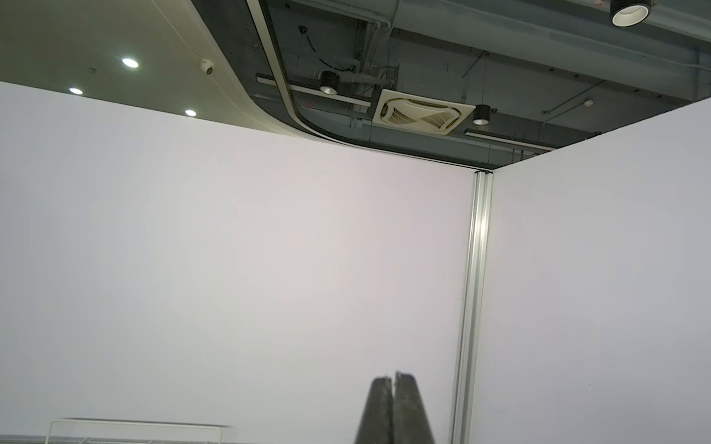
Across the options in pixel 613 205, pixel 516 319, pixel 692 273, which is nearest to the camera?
pixel 692 273

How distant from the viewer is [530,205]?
527 millimetres

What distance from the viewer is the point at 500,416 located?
553 mm

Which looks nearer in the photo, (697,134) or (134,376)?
(697,134)

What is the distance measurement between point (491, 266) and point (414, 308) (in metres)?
0.174

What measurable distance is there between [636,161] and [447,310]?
1.409 ft

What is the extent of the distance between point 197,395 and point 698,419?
2.281 ft

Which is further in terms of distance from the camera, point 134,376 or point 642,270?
point 134,376

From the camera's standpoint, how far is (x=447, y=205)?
0.677 meters

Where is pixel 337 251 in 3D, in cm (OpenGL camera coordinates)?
(-3.1, -5.2, -65.9)

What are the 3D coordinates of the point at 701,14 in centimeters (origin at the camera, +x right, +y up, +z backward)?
(209.0, 116.6, -173.3)

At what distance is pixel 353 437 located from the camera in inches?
25.94

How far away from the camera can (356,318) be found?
0.661 metres

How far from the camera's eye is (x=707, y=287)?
0.844ft

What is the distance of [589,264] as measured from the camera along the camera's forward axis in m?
0.390

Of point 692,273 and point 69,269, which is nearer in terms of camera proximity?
point 692,273

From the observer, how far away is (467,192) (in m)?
0.681

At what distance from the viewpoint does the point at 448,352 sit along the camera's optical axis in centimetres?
67.5

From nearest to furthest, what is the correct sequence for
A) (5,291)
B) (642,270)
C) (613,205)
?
(642,270)
(613,205)
(5,291)

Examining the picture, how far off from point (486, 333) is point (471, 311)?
0.166 ft

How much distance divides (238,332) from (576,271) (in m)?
0.568

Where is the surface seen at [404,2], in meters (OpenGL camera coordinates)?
(0.355, 1.447, -2.249)

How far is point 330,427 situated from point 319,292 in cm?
23.9
